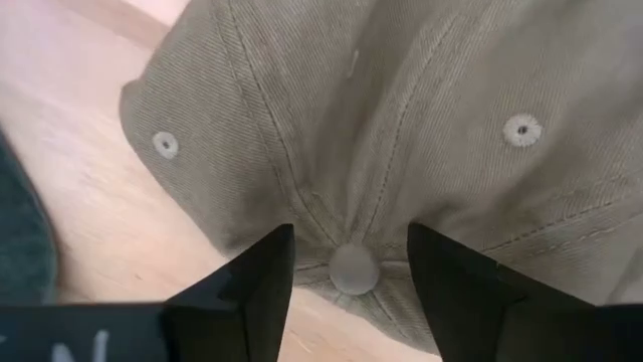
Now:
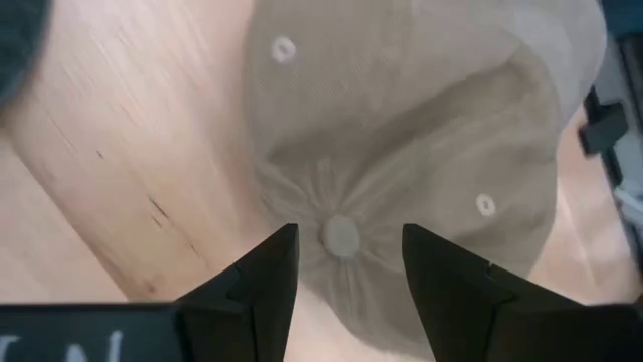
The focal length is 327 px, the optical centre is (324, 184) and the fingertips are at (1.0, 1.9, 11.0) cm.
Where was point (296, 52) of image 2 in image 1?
[177, 140]
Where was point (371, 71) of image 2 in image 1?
[246, 108]
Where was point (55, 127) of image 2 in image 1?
[97, 274]
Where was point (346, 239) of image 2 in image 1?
[360, 271]
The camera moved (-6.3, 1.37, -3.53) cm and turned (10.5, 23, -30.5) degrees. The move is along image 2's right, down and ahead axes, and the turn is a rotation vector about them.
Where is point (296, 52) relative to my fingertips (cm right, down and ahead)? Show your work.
Same point in image 1: (177, 140)
Lens distortion: small
Corrected for the turn = (177, 140) rotated by (-10.5, -23, 30.5) degrees = (33, 67)
Parallax in x = 33 − 296 = -263 px
Pixels from centre = 33 − 324 = -291 px
Depth = (focal length × move right − pixels from centre × move ahead) ÷ parallax = (327 × (-6.3) − (-291) × (-3.53)) ÷ (-263) = (-2060.1 − 1027.23) ÷ (-263) = -3087.33 ÷ (-263) = 11.7 cm
Right of the camera = (x − centre x) × depth ÷ focal length = (296 − 324) × 11.7 ÷ 327 = -1.0 cm
Down from the camera = (y − centre y) × depth ÷ focal length = (52 − 184) × 11.7 ÷ 327 = -4.7 cm
From the fingertips = (right, down, depth) − fingertips = (-1.0, -4.7, 11.7) − (1.0, 1.9, 11.0) = (-2.0, -6.6, 0.7) cm
Would closing now pinch that exact spot? no
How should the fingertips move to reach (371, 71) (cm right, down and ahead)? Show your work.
Same point in image 1: (246, 108)
Lens distortion: small
Corrected for the turn = (246, 108) rotated by (-10.5, -23, 30.5) degrees = (141, 90)
Parallax in x = 141 − 371 = -230 px
Pixels from centre = 141 − 324 = -183 px
Depth = (focal length × move right − pixels from centre × move ahead) ÷ parallax = (327 × (-6.3) − (-183) × (-3.53)) ÷ (-230) = (-2060.1 − 645.99) ÷ (-230) = -2706.09 ÷ (-230) = 11.8 cm
Right of the camera = (x − centre x) × depth ÷ focal length = (371 − 324) × 11.8 ÷ 327 = 1.7 cm
Down from the camera = (y − centre y) × depth ÷ focal length = (71 − 184) × 11.8 ÷ 327 = -4.1 cm
From the fingertips = (right, down, depth) − fingertips = (1.7, -4.1, 11.8) − (1.0, 1.9, 11.0) = (0.7, -6.0, 0.8) cm
Would closing now pinch that exact spot? no
